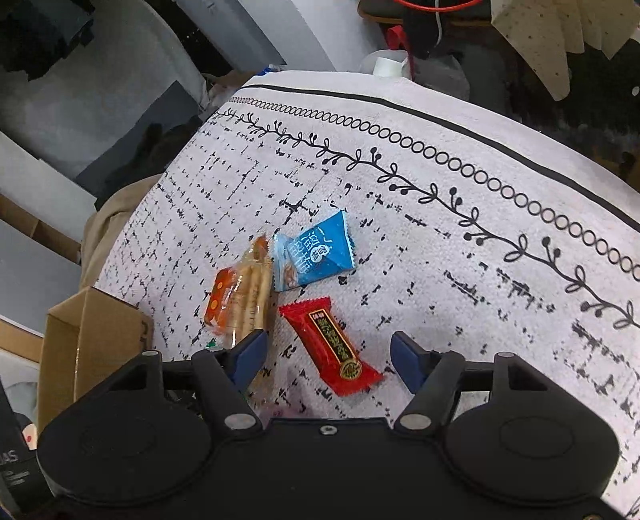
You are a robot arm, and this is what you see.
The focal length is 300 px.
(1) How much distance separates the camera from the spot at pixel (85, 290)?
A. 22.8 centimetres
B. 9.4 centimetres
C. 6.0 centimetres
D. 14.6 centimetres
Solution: A
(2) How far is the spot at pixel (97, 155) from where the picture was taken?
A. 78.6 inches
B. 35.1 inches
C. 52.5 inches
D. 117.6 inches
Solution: C
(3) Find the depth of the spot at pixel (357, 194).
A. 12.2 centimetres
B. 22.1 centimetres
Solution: B
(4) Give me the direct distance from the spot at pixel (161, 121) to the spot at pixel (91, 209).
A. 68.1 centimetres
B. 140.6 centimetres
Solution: A
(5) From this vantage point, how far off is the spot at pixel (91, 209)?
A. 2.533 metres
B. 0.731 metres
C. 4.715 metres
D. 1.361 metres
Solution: D
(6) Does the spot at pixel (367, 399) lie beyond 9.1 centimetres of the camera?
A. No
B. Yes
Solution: B
